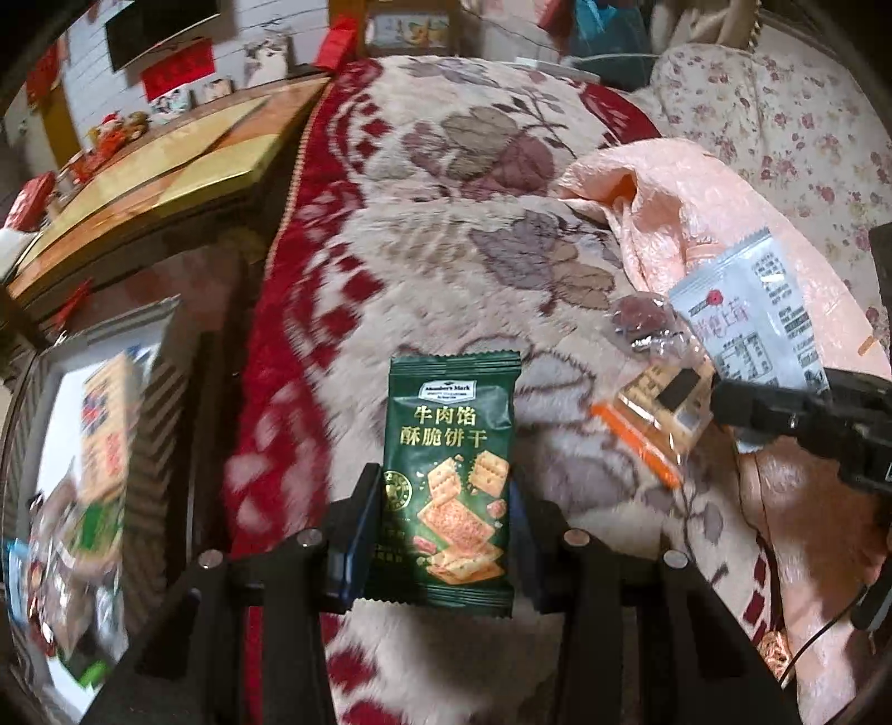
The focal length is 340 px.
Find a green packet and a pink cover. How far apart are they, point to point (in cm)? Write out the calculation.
Green packet: at (441, 550), depth ≈ 10.0 cm
Pink cover: at (673, 204), depth ≈ 20.5 cm
Offset across the image ≈ 27.8 cm
Depth offset = 20.5 - 10.0 = 10.5 cm
Straight-line distance = sqrt(offset across the image^2 + depth offset^2) = sqrt(27.8^2 + 10.5^2) = 29.7 cm
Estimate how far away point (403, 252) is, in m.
0.25
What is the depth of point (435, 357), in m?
0.14
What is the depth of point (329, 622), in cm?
13.0
